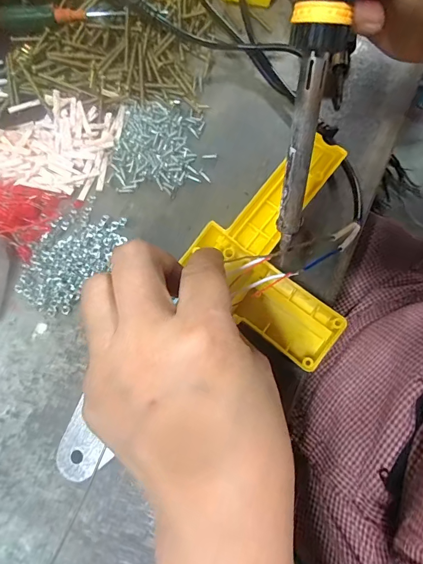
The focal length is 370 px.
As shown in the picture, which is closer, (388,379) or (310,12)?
(310,12)

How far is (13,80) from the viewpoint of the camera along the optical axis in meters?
0.321

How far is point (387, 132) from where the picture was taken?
0.318 m

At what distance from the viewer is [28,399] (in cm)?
26.1

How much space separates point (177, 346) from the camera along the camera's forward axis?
0.129 m

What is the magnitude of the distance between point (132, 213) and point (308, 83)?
6.91 inches

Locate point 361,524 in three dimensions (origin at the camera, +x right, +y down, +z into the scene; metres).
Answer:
(0.125, 0.204, 0.313)

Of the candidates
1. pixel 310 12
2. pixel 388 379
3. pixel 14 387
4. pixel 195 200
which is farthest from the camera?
pixel 388 379

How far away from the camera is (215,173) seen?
31.1 cm

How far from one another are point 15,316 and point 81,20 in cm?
25.8

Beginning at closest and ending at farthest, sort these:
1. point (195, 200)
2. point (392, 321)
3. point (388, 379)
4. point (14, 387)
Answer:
point (14, 387) → point (195, 200) → point (388, 379) → point (392, 321)

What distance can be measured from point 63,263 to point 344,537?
0.332m

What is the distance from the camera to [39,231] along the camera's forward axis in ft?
0.958

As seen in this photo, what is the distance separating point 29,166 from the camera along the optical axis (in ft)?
0.999

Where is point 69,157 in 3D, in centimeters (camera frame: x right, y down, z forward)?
(-11.7, -10.3, 31.0)

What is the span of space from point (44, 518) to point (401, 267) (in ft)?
1.360

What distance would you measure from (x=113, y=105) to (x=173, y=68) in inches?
2.61

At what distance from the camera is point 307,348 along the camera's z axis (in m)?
0.264

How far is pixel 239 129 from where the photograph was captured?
1.063ft

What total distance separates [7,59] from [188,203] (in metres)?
0.200

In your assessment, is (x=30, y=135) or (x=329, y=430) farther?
(x=329, y=430)

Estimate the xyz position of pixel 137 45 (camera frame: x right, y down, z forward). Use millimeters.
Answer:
(-64, -205, 323)
